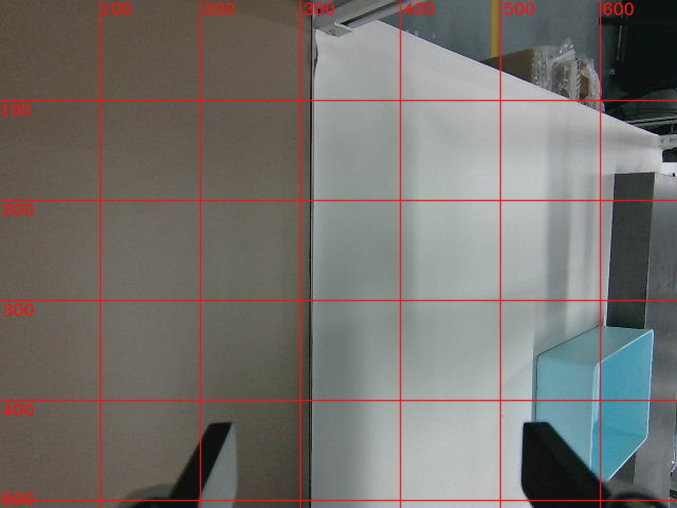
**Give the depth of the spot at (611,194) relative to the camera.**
approx. 1.067 metres

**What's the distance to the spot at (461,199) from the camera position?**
approx. 0.699 metres

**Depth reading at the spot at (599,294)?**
approx. 1.025 metres

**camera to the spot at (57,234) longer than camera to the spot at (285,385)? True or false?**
false

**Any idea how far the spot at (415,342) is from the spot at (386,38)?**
approx. 0.380 metres

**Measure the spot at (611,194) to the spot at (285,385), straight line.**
approx. 0.902 metres

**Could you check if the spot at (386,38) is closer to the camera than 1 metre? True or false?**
true

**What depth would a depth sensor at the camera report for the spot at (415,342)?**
approx. 0.634 metres

